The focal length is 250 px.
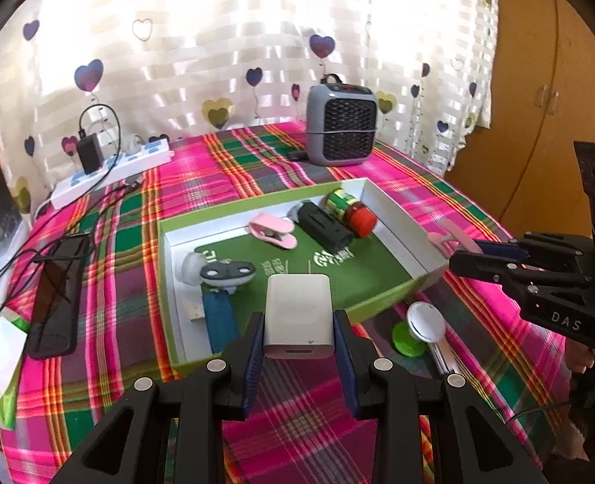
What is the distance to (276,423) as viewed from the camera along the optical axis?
12.8 centimetres

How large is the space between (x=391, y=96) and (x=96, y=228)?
2.588 ft

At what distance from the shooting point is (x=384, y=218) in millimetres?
276

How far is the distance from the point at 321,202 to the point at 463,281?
0.607 ft

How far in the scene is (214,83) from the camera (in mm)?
415

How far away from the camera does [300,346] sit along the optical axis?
101mm

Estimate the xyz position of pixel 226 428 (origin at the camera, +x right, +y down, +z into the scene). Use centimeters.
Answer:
(-4.6, 12.0, 12.2)

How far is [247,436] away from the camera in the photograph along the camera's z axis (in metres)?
0.120

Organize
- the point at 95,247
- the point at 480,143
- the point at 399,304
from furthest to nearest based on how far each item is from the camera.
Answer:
the point at 480,143
the point at 95,247
the point at 399,304

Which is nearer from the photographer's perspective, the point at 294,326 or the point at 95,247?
the point at 294,326

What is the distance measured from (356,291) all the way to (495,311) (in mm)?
165

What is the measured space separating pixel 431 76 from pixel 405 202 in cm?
70.5

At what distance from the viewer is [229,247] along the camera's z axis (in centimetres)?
23.7

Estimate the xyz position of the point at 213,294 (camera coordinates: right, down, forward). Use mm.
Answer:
(-64, 40, 178)

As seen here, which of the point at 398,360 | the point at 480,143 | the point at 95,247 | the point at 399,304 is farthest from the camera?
the point at 480,143

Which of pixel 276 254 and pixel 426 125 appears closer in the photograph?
pixel 276 254

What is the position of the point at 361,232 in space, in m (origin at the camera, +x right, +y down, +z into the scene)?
(0.064, -0.010, 0.245)

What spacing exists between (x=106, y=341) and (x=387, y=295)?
0.764ft

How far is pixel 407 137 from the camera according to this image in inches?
28.43

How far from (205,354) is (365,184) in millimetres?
253

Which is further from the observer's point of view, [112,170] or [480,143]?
[480,143]

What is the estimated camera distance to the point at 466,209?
1.089ft

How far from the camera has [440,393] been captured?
0.061 metres
